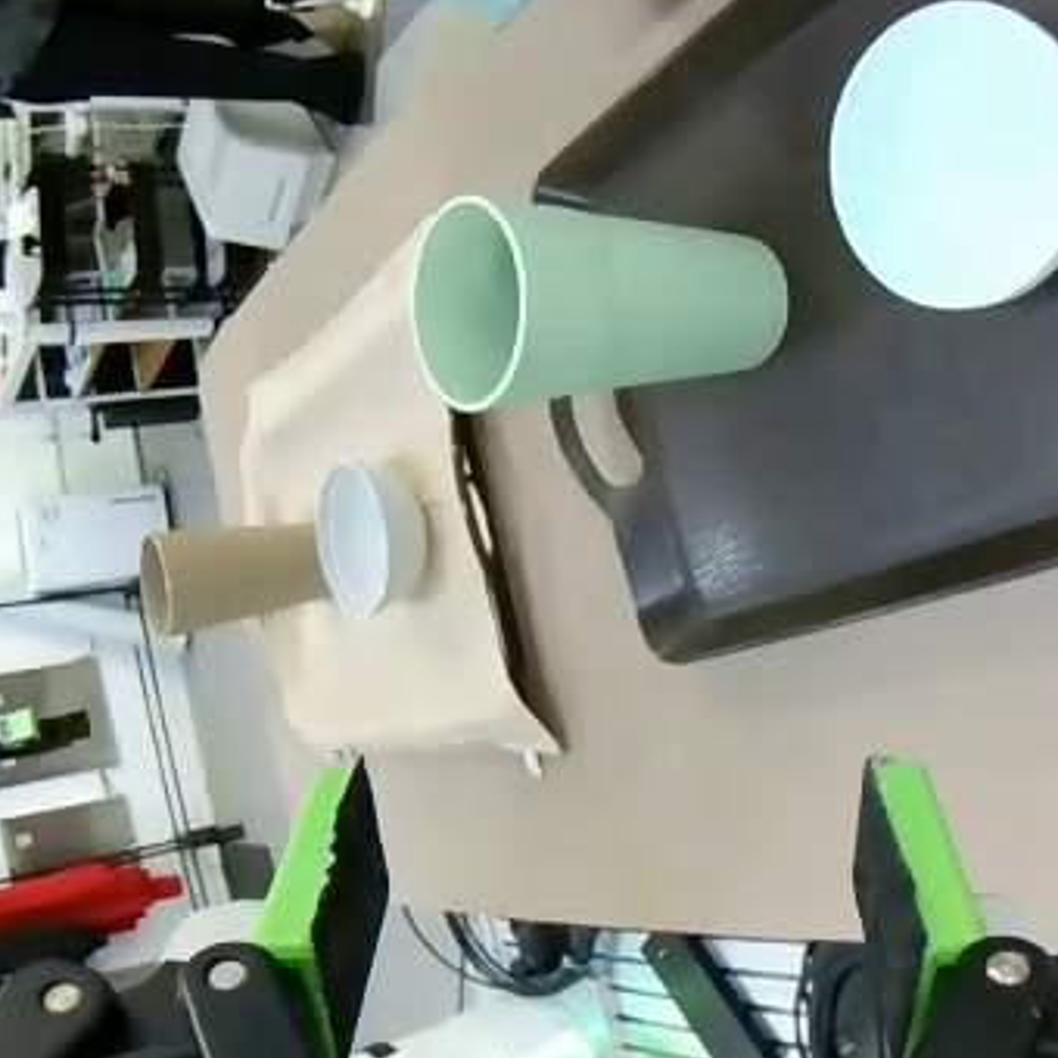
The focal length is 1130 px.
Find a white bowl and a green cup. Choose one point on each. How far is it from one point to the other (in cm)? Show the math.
White bowl: pixel (371, 514), depth ≈ 78.7 cm
Green cup: pixel (536, 300), depth ≈ 42.0 cm
Offset across the image ≈ 16.0 cm
Depth offset = 78.7 − 42.0 = 36.7 cm
Straight-line distance = √(offset across the image² + depth offset²) = √(16.0² + 36.7²) = 40.0 cm
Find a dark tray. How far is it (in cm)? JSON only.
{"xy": [910, 455], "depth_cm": 48.1}
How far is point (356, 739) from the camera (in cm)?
92.8
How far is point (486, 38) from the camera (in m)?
0.703
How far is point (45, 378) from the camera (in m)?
3.427
